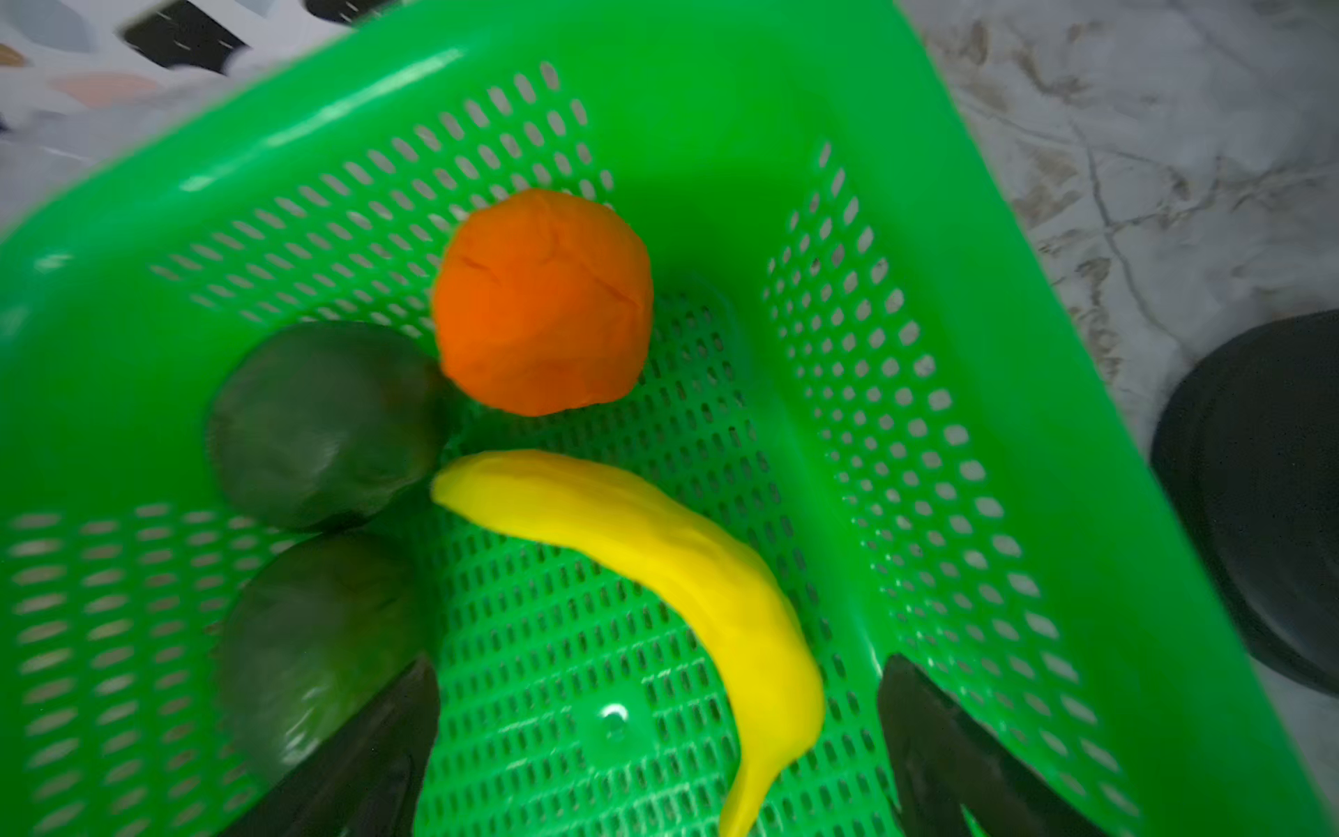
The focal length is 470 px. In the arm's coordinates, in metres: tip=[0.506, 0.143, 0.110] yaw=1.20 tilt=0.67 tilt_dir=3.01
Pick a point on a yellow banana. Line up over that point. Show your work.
Yellow banana: at (674, 566)
Going straight down, the gripper lands at: (684, 625)
Error right in the image ~ -0.003 m
Error up in the image ~ 0.016 m
Image right, in the arm's axes = (cos(yaw), sin(yaw)) = (cos(1.20), sin(1.20)) = (0.362, 0.932)
Image up, in the arm's axes = (-sin(yaw), cos(yaw)) = (-0.932, 0.362)
Move = error right * image right + error up * image up = -0.003 * (0.362, 0.932) + 0.016 * (-0.932, 0.362) = (-0.016, 0.003) m
New position = tip + move = (0.506, 0.143) + (-0.016, 0.003) = (0.490, 0.146) m
Length of the move = sqrt((-0.016)**2 + 0.003**2) = 0.016 m
Lined up to begin with (within 0.02 m)? 0.016 < 0.02, so yes
